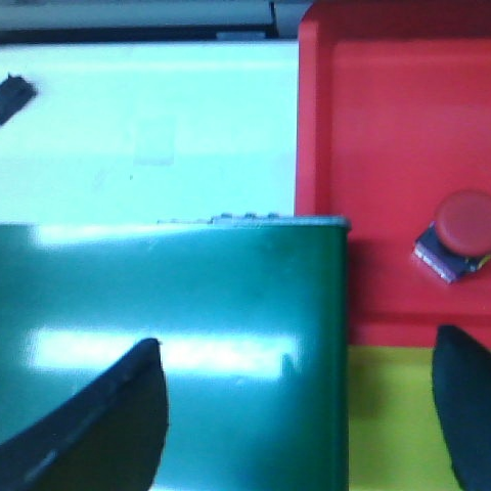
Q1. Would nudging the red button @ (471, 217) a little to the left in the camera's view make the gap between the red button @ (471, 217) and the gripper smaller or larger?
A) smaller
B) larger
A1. A

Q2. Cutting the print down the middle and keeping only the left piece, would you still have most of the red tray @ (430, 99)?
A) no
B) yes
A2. A

